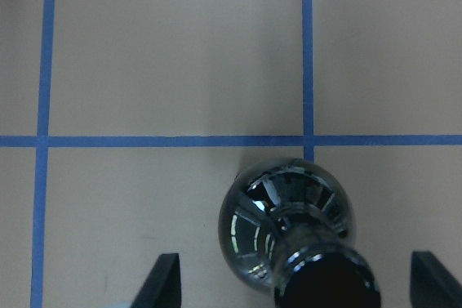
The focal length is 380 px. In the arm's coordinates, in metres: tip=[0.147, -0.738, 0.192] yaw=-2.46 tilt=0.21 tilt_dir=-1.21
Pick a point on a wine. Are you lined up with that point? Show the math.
Wine: pixel (282, 221)
Spot straight below the gripper: (292, 261)
Offset right in the image: about -0.005 m
Offset up in the image: about 0.017 m
Image right, in the arm's axes = (cos(yaw), sin(yaw)) = (cos(-2.46), sin(-2.46)) = (-0.777, -0.630)
Image up, in the arm's axes = (-sin(yaw), cos(yaw)) = (0.630, -0.777)
Move = offset right * image right + offset up * image up = -0.005 * (-0.777, -0.630) + 0.017 * (0.630, -0.777) = (0.015, -0.010) m
Target = tip + move = (0.147, -0.738) + (0.015, -0.010) = (0.162, -0.748) m
Length of the move = sqrt(0.015^2 + (-0.010)^2) = 0.018 m
Lined up (within 0.02 m)? 0.018 < 0.02, so yes
